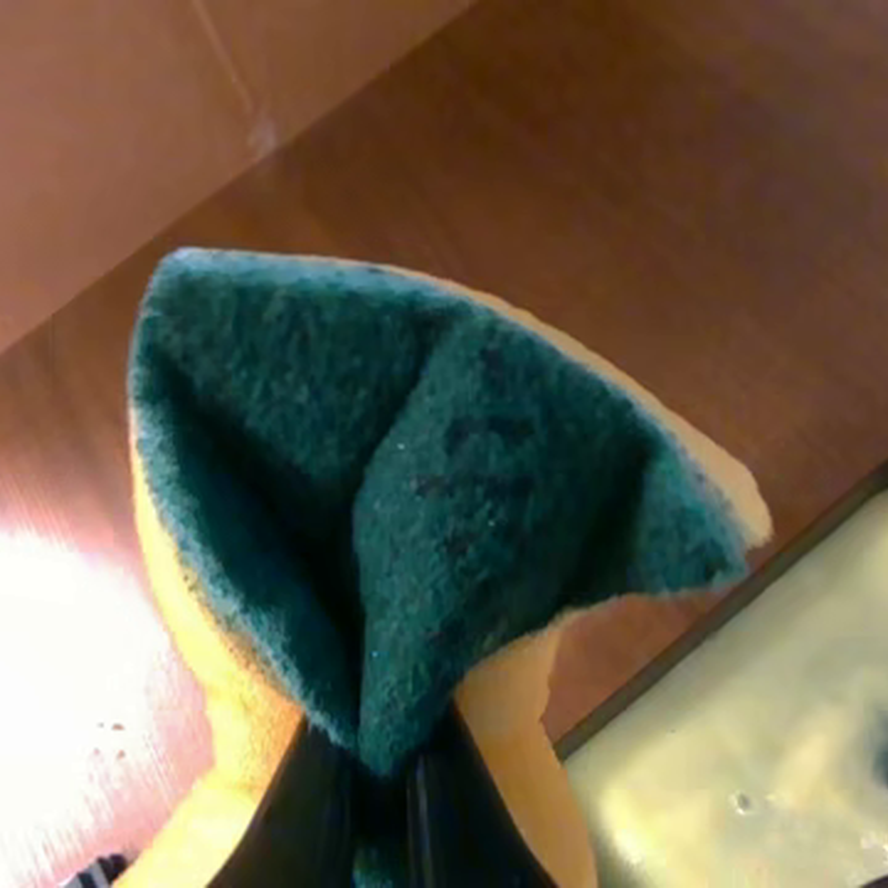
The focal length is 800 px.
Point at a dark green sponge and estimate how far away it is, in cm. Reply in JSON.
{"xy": [420, 489], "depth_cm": 8.5}
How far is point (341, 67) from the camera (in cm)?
59.4
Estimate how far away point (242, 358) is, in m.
0.088
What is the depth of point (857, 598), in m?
0.400
